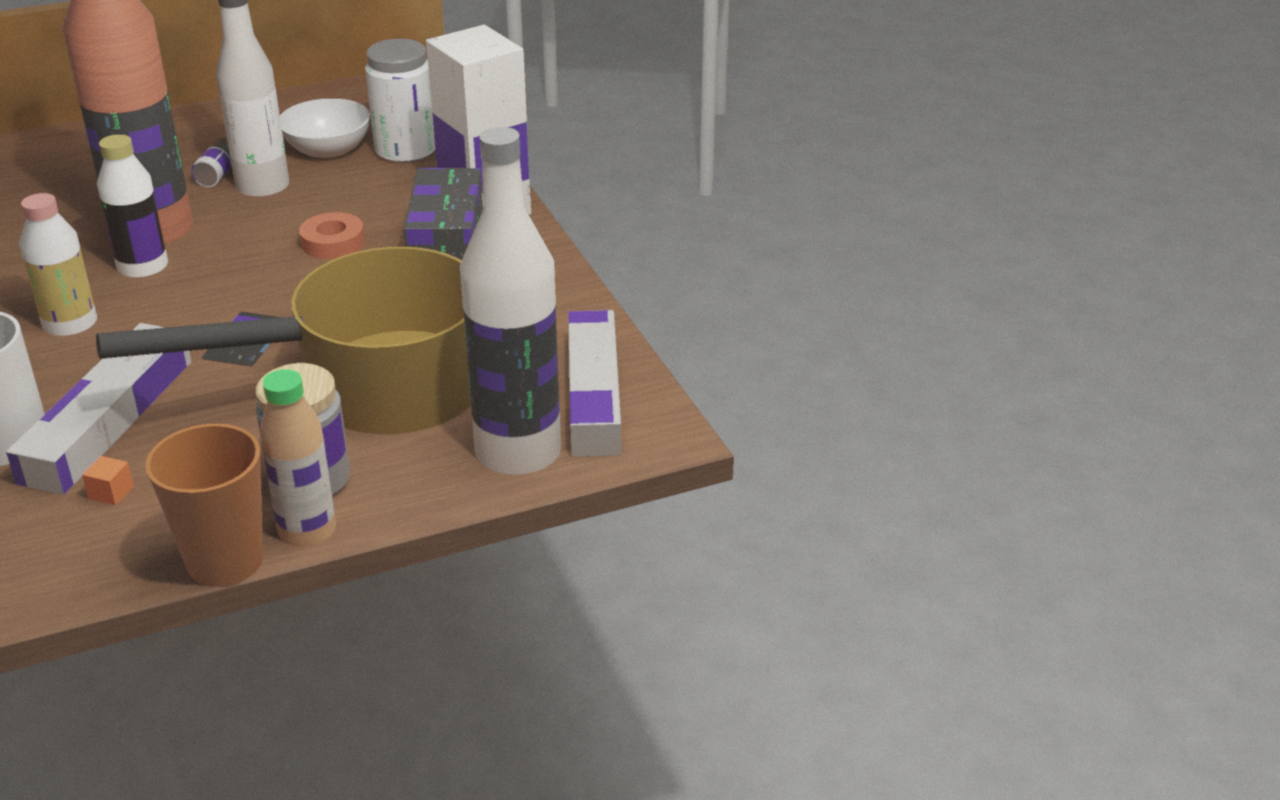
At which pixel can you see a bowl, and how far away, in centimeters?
(325, 126), 184.0 centimeters

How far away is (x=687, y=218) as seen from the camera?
3.04 metres

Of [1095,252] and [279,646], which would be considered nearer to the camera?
[279,646]

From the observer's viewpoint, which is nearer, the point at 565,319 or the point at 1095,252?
the point at 565,319

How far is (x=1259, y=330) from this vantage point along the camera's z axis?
2.71 metres

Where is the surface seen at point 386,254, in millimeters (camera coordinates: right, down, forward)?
(-239, -137, 1444)

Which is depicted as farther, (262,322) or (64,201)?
(64,201)

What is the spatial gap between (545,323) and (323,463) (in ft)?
0.69

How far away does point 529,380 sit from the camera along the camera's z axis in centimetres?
126.4

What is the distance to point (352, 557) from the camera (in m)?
1.24

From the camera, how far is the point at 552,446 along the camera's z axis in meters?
1.32

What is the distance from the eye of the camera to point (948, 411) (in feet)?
8.27

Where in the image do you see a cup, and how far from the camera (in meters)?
(214, 514), 1.151 meters

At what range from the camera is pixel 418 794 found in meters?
1.88

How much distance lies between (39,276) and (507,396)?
51.0 cm

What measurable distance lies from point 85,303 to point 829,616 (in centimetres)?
109.9

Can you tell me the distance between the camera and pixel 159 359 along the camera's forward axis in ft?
4.59

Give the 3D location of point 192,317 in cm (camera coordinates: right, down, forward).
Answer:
(-44.4, -8.2, 152.0)

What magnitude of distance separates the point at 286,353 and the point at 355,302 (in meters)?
0.08
